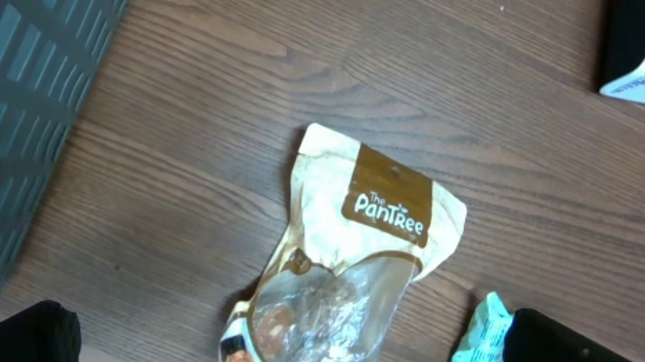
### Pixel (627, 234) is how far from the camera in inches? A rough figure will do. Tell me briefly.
17 in.

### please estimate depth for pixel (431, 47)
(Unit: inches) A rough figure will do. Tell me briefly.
Estimated at 16 in.

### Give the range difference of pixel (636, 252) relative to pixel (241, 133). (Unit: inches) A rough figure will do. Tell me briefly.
About 3 in.

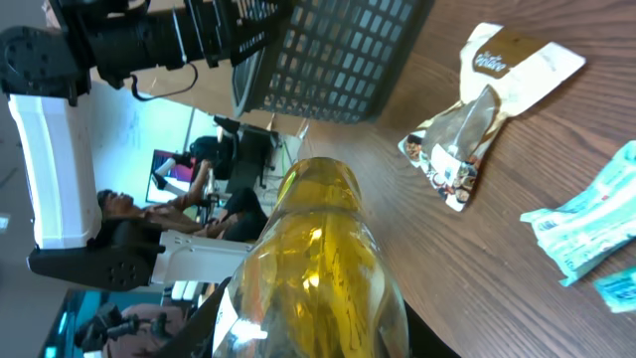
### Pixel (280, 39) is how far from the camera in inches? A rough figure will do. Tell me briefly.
20 in.

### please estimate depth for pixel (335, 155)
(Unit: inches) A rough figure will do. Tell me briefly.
Estimated at 32 in.

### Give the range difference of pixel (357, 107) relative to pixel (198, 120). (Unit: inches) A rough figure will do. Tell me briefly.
About -150 in.

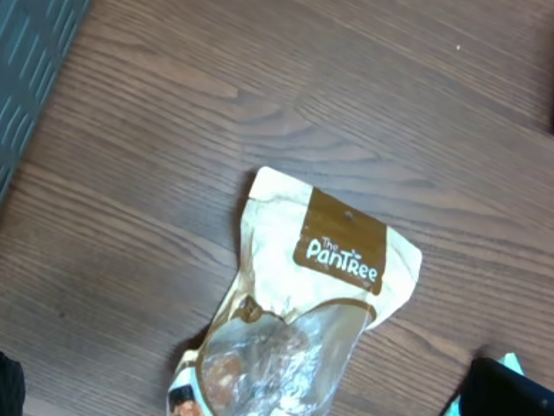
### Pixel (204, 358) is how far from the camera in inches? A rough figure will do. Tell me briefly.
13 in.

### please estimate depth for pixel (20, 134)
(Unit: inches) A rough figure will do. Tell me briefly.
Estimated at 12 in.

